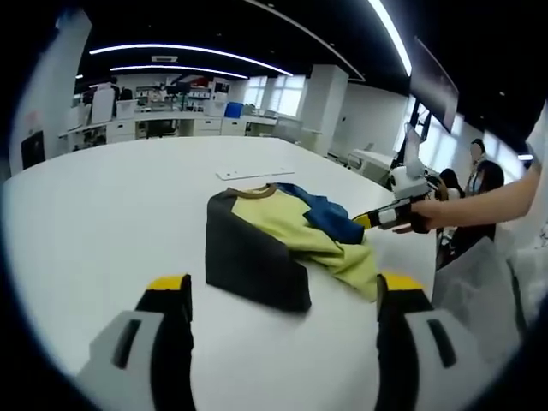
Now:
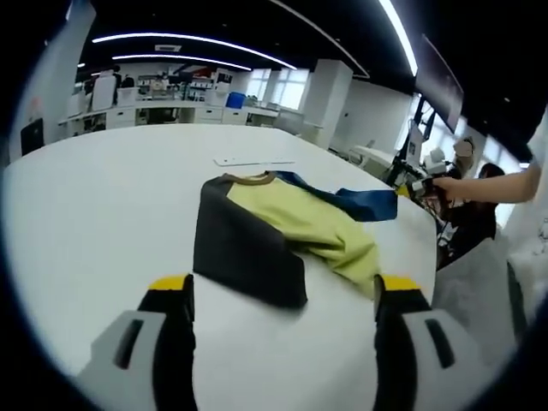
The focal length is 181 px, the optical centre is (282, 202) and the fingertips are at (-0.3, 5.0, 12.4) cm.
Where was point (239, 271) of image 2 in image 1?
[246, 280]
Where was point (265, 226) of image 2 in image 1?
[268, 238]
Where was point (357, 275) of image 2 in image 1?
[357, 280]
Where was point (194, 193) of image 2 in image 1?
[199, 209]
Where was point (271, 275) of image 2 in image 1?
[277, 283]
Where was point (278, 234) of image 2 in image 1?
[282, 245]
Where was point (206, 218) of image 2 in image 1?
[213, 234]
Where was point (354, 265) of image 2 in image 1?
[353, 271]
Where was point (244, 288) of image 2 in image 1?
[252, 296]
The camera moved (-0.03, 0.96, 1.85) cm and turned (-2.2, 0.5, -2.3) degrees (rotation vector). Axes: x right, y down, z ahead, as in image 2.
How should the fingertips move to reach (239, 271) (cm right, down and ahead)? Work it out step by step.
Same point in image 1: (246, 280)
Lens distortion: small
Corrected for the turn = (246, 280) rotated by (2.2, -0.5, 2.3) degrees = (242, 271)
Parallax in x = 242 − 239 = 3 px, too small to triangulate
Depth ≈ 19.6 cm
Right of the camera ≈ -5.0 cm
Down from the camera ≈ 8.0 cm
From the fingertips = (right, down, depth) − fingertips = (-5.0, 8.0, 19.6) − (-0.3, 5.0, 12.4) = (-4.7, 3.0, 7.2) cm
Between the fingers? no
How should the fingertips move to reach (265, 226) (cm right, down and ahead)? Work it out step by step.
Same point in image 1: (268, 238)
Lens distortion: small
Corrected for the turn = (268, 238) rotated by (2.2, -0.5, 2.3) degrees = (265, 230)
Parallax in y = 230 − 226 = 4 px, too small to triangulate
Depth ≈ 22.0 cm
Right of the camera = (x − centre x) × depth ÷ focal length = (265 − 282) × 22.0 ÷ 181 = -2.1 cm
Down from the camera = (y − centre y) × depth ÷ focal length = (226 − 202) × 22.0 ÷ 181 = 2.9 cm
From the fingertips = (right, down, depth) − fingertips = (-2.1, 2.9, 22.0) − (-0.3, 5.0, 12.4) = (-1.8, -2.1, 9.6) cm
Between the fingers? no
